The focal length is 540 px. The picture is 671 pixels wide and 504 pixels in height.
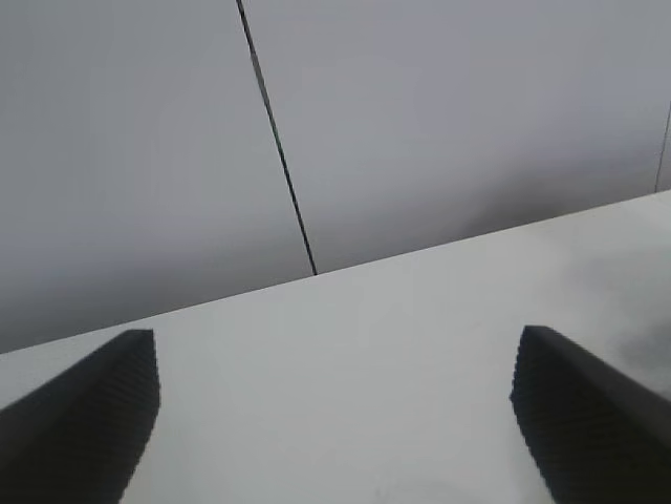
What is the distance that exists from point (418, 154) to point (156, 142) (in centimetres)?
24.1

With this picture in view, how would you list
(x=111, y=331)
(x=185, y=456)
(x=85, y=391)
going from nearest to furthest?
(x=85, y=391) → (x=185, y=456) → (x=111, y=331)

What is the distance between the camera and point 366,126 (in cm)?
49.4

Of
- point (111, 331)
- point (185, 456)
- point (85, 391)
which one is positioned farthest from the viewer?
point (111, 331)

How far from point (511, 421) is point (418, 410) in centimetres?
6.3

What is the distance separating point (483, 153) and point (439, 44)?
134 millimetres

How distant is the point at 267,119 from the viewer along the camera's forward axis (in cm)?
47.4

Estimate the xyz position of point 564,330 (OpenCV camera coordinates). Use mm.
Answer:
(171, 69, 426)

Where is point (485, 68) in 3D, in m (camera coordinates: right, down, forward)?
(0.124, -0.151, 0.479)

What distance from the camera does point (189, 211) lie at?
523 mm

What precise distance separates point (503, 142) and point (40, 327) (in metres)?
0.519

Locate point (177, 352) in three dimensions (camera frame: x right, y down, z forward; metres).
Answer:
(-0.147, 0.098, 0.484)

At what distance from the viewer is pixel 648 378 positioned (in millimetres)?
377

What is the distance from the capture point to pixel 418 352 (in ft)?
1.427

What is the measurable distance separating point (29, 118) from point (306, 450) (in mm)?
335

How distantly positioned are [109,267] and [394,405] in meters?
0.326

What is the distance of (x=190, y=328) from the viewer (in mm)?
508

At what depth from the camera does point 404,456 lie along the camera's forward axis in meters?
0.366

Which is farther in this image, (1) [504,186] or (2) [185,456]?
(1) [504,186]

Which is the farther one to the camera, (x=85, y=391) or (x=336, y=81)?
(x=336, y=81)

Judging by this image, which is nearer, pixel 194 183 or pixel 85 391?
pixel 85 391

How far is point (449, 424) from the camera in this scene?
0.378 meters

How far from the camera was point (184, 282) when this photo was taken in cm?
58.1
